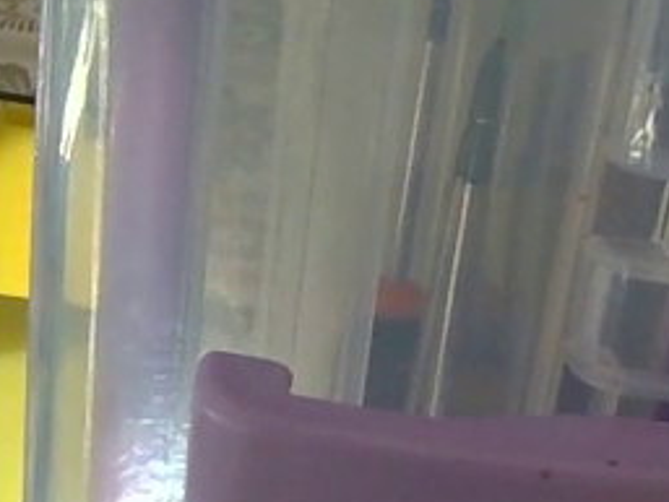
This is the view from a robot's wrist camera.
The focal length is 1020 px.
Question: What distance is pixel (76,74) from the camera at in cm?
Answer: 9.9

Question: does the camera sit more than 5 centimeters from pixel (144,84)
True or false?
Answer: true

Question: At what distance from the camera does pixel (368,355) appear in cm?
Answer: 9.8

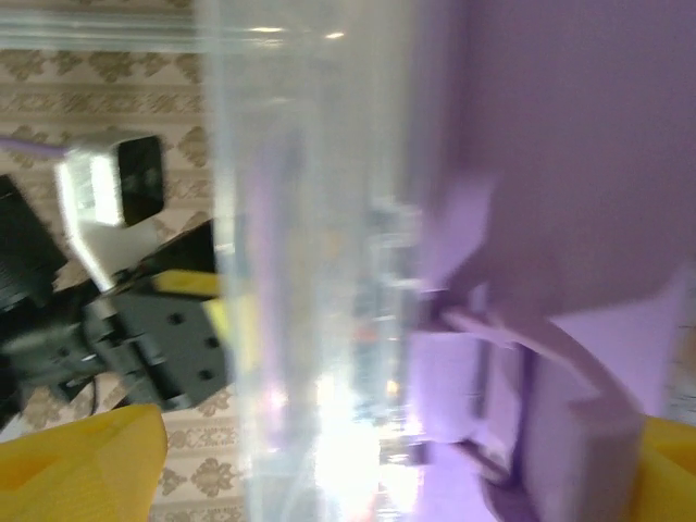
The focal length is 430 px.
Question: What distance is pixel (77,122) from the camera at in cm?
Answer: 68.2

Question: does the camera sit more than 20 centimeters from pixel (41,260)
True or false?
Answer: true

Question: At what distance from the camera does pixel (89,125) appear in cm?
Answer: 68.5

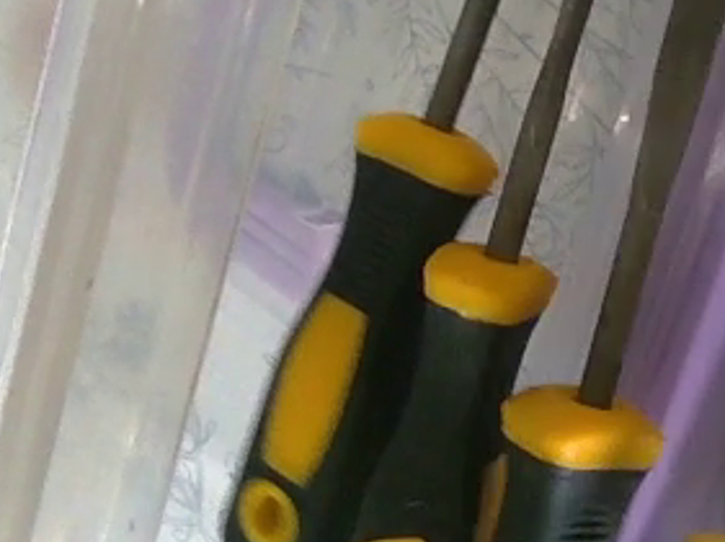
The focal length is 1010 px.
Question: What distance is pixel (723,225) from the camera at in cm?
Answer: 17.6

Question: does the camera sit more than 12 centimeters from pixel (70,230)
True or false?
Answer: true

Question: At what distance from the camera does pixel (372,259) appear in cm?
Answer: 11.2

